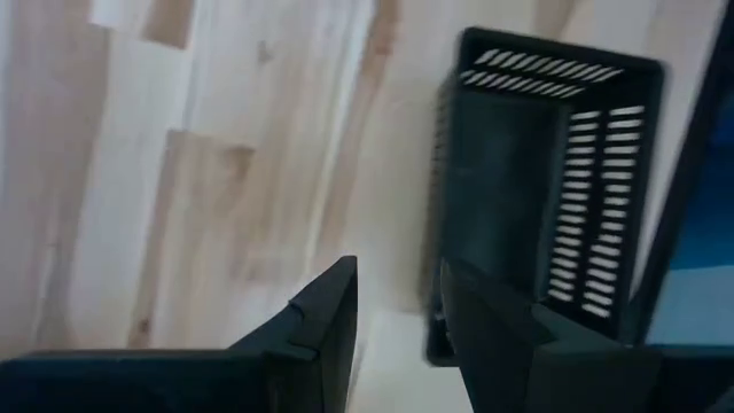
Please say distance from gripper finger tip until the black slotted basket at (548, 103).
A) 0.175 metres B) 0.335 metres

A

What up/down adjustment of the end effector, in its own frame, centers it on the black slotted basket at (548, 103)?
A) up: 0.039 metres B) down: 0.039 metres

A

